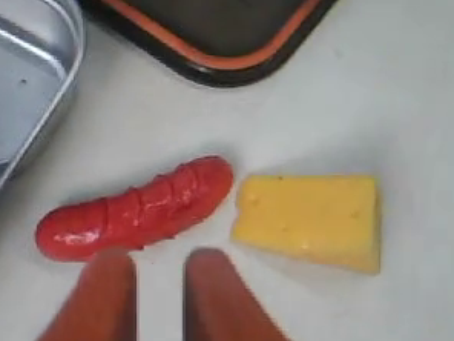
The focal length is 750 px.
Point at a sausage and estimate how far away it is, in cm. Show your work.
Position in the image: (134, 218)
Endpoints: (40, 249), (233, 181)
Size in the image = sqrt((233 - 40)^2 + (249 - 181)^2) = 205 px
Actual size: about 9.3 cm
Depth = focal length * actual size / size in the image = 750 * 9.3 / 205 = 34.0 cm
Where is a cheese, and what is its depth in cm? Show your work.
Position in the image: (315, 218)
Endpoints: (235, 223), (379, 225)
Size in the image = sqrt((379 - 235)^2 + (225 - 223)^2) = 144 px
Actual size: about 6.4 cm
Depth = focal length * actual size / size in the image = 750 * 6.4 / 144 = 33.3 cm
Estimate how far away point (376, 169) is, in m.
0.37
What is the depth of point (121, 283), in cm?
10.2
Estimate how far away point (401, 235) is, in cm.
35.7
